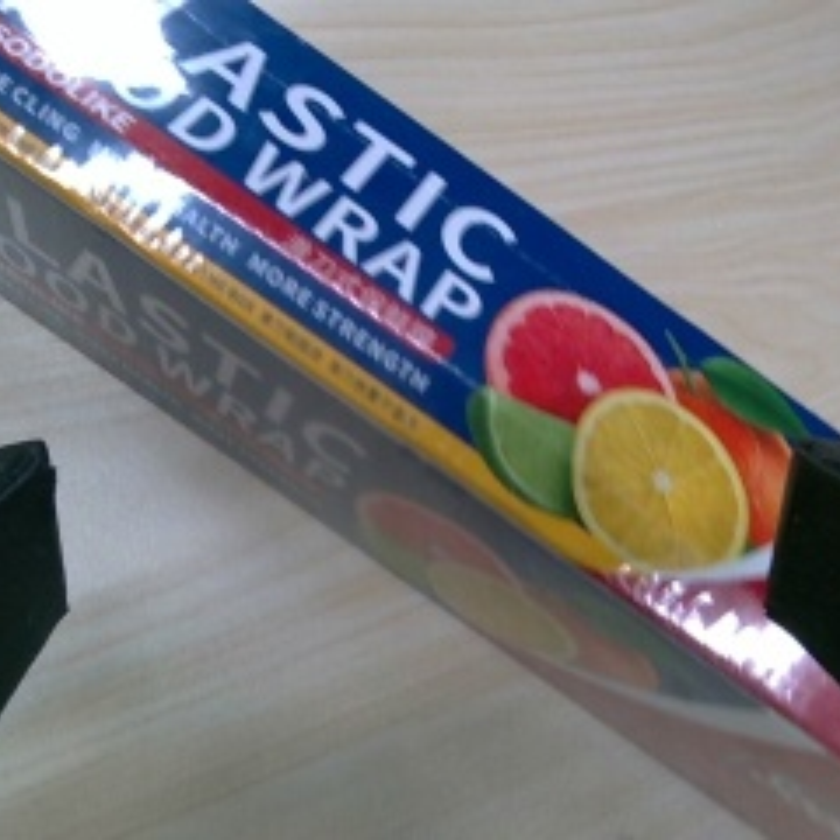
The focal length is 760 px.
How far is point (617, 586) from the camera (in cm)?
11.3
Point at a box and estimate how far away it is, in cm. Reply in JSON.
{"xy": [141, 159], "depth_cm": 11.0}
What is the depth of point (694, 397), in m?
0.122
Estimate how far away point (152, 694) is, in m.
0.140
